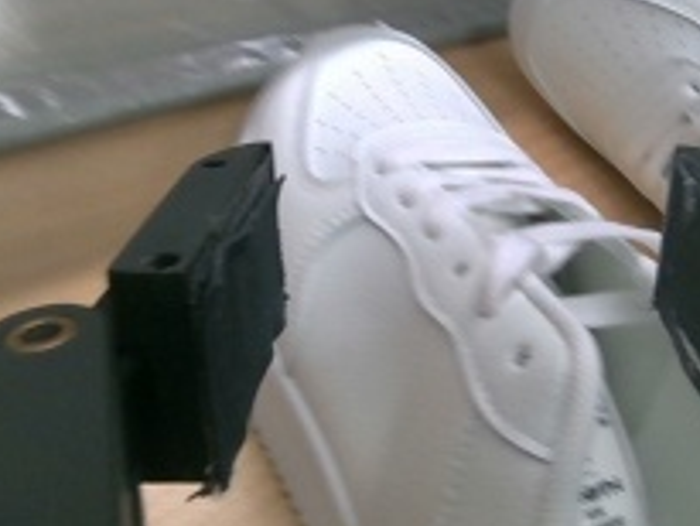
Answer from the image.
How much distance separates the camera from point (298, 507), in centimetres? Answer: That's 20.4 centimetres.
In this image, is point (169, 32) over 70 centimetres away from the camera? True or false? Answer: false
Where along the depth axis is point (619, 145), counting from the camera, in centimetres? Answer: I'd say 31.1 centimetres.
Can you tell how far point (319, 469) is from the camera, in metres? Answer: Maybe 0.186 metres.
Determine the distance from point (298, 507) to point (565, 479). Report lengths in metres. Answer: The distance is about 0.096 metres.
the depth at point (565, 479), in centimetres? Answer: I'd say 12.7 centimetres.
